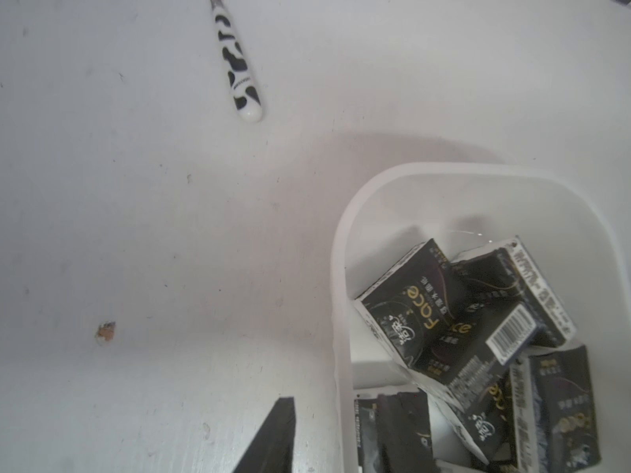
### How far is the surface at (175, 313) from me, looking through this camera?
About 15.6 cm.

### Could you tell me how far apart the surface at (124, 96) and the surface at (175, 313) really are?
About 13.7 cm.

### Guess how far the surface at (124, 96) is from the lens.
About 17.5 cm.

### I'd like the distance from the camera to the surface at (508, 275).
About 15.8 cm.

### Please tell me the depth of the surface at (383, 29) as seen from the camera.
About 23.1 cm.

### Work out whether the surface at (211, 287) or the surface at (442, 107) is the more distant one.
The surface at (442, 107).

